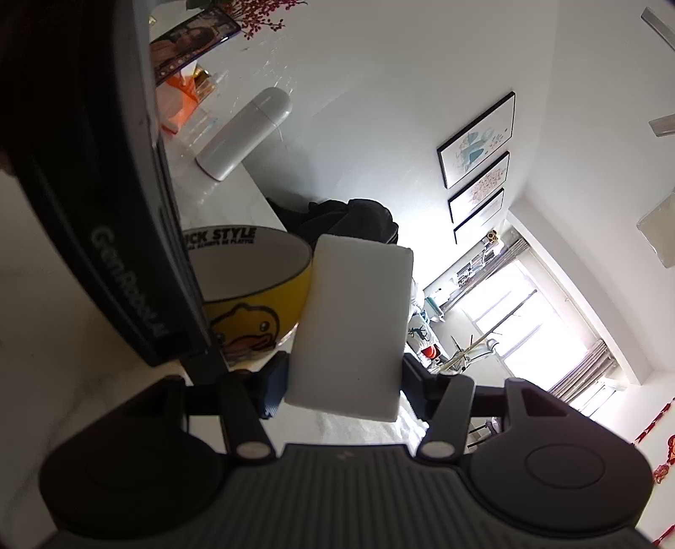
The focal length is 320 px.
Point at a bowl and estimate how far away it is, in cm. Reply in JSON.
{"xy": [252, 304], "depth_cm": 14.3}
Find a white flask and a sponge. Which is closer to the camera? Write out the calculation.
White flask: pixel (244, 135), depth ~ 45.9 cm
Sponge: pixel (354, 320), depth ~ 14.5 cm
Compare the depths: 14.5 < 45.9
Answer: sponge
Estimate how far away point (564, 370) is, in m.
3.98
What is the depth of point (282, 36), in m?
0.71
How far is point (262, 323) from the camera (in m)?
0.15
